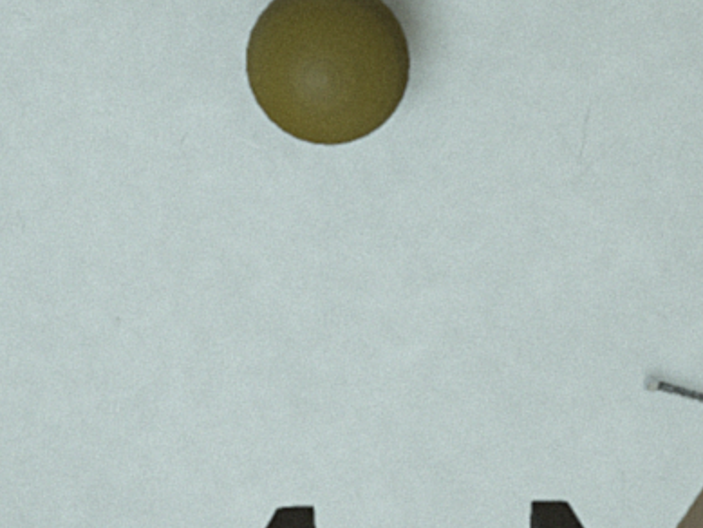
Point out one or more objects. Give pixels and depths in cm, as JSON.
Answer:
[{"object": "ball", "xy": [328, 62], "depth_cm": 40.6}, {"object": "bolt", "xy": [678, 391], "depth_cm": 51.9}]

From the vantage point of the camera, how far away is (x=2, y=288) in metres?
0.518

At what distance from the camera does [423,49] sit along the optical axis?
0.469 metres

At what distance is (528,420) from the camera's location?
0.534 m

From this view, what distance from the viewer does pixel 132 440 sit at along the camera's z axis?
545mm

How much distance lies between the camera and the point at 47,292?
0.518 m

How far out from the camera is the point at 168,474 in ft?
1.811
